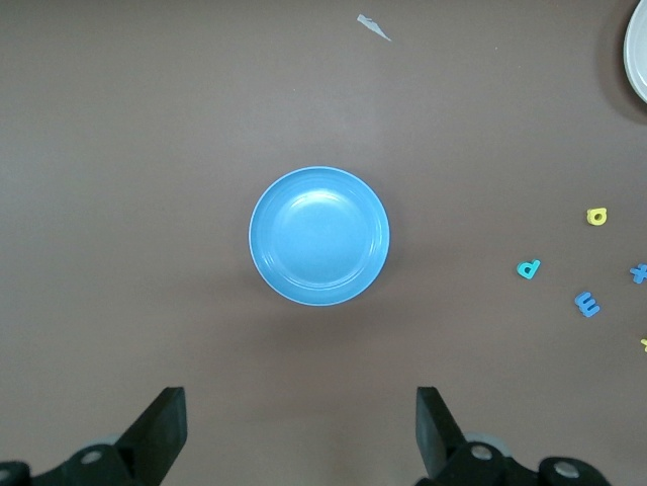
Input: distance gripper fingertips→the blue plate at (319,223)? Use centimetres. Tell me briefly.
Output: Approximately 41.2 cm.
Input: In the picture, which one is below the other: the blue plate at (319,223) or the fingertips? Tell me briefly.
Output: The fingertips appear below the blue plate at (319,223) in the picture.
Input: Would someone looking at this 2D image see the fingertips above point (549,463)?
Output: Yes.
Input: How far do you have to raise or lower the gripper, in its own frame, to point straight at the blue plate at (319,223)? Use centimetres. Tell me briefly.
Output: You'd move 6.1 cm up.
